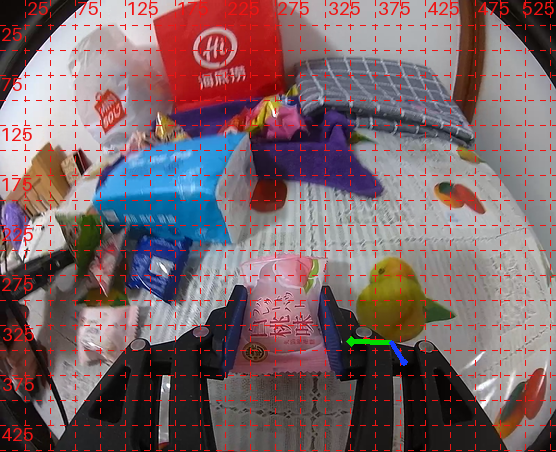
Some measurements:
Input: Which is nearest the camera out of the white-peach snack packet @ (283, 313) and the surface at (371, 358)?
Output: the surface at (371, 358)
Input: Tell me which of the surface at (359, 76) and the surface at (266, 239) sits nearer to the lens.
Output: the surface at (266, 239)
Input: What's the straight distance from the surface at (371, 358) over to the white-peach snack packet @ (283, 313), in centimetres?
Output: ~5.0 cm
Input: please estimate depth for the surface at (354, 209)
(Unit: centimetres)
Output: ~18.2 cm
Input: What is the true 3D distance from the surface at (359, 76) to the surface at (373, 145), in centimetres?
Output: ~21.4 cm
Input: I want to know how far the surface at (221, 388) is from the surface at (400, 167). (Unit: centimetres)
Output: ~27.5 cm
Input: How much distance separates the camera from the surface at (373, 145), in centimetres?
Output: ~25.3 cm
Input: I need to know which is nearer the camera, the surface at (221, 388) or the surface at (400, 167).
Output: the surface at (221, 388)
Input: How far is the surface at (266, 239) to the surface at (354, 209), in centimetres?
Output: ~8.2 cm
